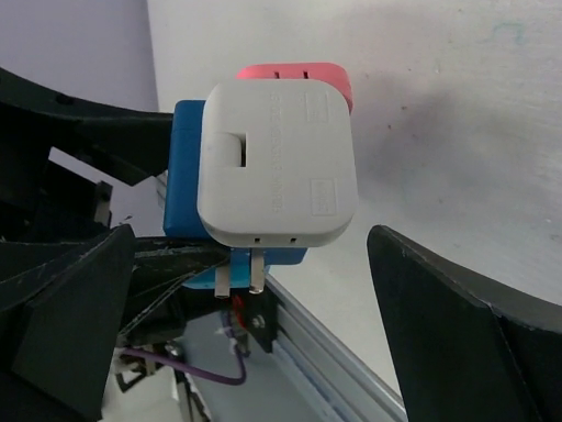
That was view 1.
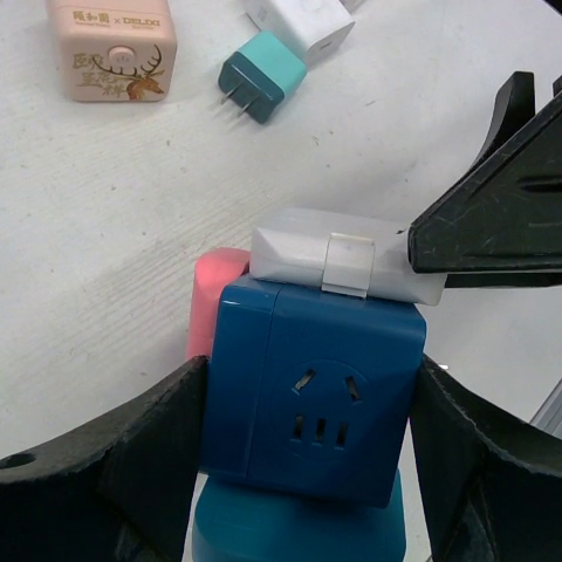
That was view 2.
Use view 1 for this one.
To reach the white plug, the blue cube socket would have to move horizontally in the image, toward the right.
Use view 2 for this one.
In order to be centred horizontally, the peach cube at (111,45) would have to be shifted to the right.
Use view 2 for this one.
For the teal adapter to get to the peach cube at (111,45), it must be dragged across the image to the left.
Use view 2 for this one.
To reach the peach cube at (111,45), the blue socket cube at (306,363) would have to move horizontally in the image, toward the left.
